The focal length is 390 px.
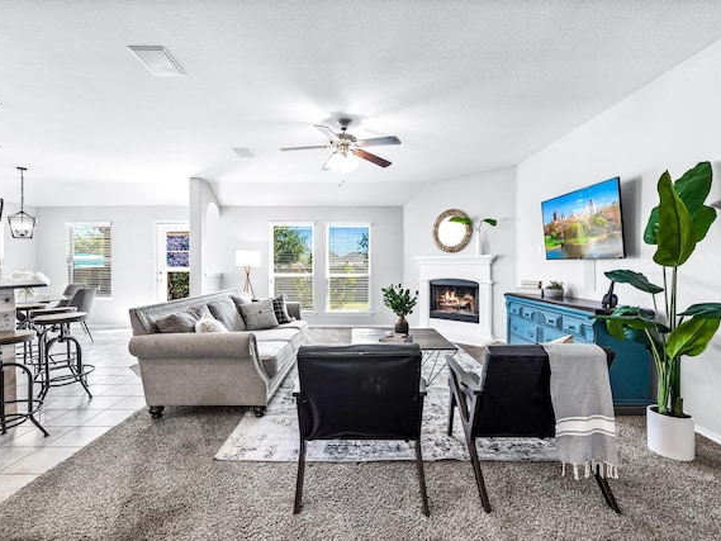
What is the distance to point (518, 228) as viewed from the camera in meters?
5.67

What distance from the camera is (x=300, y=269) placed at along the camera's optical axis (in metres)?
7.51

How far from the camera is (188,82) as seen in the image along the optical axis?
122 inches

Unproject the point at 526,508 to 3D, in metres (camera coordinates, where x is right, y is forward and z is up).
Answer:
(0.82, 1.93, -1.18)

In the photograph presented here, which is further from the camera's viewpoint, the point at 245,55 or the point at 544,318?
the point at 544,318

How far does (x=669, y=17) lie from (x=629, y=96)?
1164mm

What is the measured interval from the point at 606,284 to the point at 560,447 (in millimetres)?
2394

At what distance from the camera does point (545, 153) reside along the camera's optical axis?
4.86 meters

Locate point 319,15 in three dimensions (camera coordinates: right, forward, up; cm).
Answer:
(-24, 230, 151)

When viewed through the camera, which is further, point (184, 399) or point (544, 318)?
point (544, 318)

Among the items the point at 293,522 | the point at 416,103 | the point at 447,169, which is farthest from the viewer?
the point at 447,169

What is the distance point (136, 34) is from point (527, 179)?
15.5 ft

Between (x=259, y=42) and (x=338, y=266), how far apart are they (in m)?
5.15

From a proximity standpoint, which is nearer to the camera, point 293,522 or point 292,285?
point 293,522

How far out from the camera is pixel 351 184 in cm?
685

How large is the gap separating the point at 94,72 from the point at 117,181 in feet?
14.7

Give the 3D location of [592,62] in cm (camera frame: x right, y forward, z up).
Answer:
(168, 282, 151)

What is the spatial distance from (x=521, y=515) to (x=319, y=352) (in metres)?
1.25

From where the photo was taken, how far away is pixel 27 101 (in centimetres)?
343

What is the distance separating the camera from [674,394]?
252 centimetres

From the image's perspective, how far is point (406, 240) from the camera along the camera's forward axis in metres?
7.11

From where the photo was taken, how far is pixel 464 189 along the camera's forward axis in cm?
624

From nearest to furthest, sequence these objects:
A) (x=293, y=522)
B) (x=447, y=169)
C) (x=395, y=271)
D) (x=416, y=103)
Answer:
(x=293, y=522)
(x=416, y=103)
(x=447, y=169)
(x=395, y=271)
